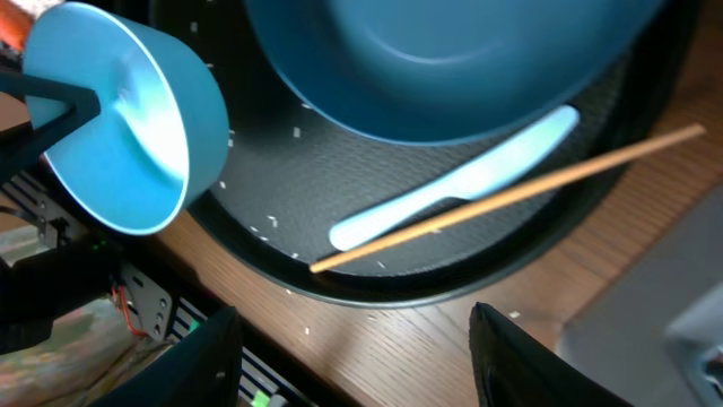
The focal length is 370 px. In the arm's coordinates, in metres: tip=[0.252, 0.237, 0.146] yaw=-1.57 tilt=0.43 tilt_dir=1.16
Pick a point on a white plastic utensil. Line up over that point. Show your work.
White plastic utensil: pixel (453, 185)
Going straight down, the gripper lands at: (453, 201)
Offset right in the image ≈ 0.000 m
Offset up in the image ≈ 0.010 m
Image right, in the arm's axes = (cos(yaw), sin(yaw)) = (cos(-1.57), sin(-1.57)) = (0.001, -1.000)
Image up, in the arm's axes = (-sin(yaw), cos(yaw)) = (1.000, 0.001)
Move = offset right × image right + offset up × image up = 0.000 × (0.001, -1.000) + 0.010 × (1.000, 0.001) = (0.010, 0.000) m
Target = tip + move = (0.252, 0.237) + (0.010, 0.000) = (0.262, 0.237) m
Distance to move = √(0.010² + 0.000²) = 0.010 m
Lined up before moving (within 0.02 m)? 0.010 < 0.02, so yes
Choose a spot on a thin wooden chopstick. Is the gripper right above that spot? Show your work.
Thin wooden chopstick: pixel (510, 193)
Going straight down, the gripper lands at: (453, 201)
Offset right in the image ≈ 0.033 m
Offset up in the image ≈ 0.010 m
Image right, in the arm's axes = (cos(yaw), sin(yaw)) = (cos(-1.57), sin(-1.57)) = (0.001, -1.000)
Image up, in the arm's axes = (-sin(yaw), cos(yaw)) = (1.000, 0.001)
Move = offset right × image right + offset up × image up = 0.033 × (0.001, -1.000) + 0.010 × (1.000, 0.001) = (0.010, -0.033) m
Target = tip + move = (0.252, 0.237) + (0.010, -0.033) = (0.262, 0.204) m
Distance to move = √(0.010² + (-0.033)²) = 0.034 m
Lined up (within 0.02 m)? 0.034 ≥ 0.02, so no
